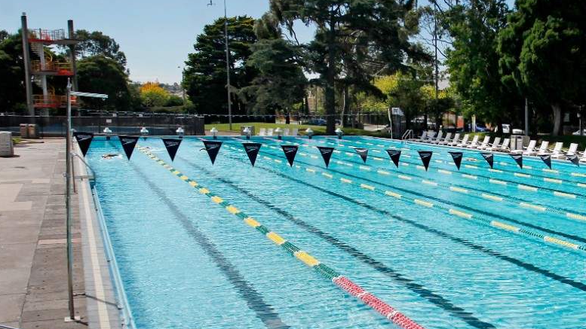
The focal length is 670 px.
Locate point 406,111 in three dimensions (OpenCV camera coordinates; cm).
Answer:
(917, -428, 5356)

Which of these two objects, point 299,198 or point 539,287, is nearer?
point 539,287

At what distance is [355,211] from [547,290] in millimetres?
7482

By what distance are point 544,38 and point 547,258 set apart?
25.1m

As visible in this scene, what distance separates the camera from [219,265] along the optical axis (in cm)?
1090

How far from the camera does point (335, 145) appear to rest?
3813 cm

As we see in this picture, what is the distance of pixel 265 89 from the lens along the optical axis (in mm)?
48001

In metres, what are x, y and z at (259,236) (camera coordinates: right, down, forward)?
(-0.56, 1.36, 13.07)

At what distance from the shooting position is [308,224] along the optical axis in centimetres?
1427

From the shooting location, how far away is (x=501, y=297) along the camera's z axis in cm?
869

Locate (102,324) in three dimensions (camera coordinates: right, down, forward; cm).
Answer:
(-176, 155, 690)

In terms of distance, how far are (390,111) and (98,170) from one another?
25.2 metres

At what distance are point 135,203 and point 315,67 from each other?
31.2 m

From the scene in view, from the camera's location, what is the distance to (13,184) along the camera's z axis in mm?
18664

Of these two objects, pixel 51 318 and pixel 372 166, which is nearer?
pixel 51 318

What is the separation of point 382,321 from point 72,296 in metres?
3.28

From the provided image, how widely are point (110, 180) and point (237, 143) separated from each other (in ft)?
54.8

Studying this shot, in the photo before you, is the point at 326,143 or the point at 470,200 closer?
the point at 470,200

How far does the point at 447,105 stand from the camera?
51567 mm

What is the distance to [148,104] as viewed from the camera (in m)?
84.3

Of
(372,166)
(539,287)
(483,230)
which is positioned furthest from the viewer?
(372,166)

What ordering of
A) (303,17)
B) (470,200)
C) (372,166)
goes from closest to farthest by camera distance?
1. (470,200)
2. (372,166)
3. (303,17)

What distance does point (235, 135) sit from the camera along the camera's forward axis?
146 feet
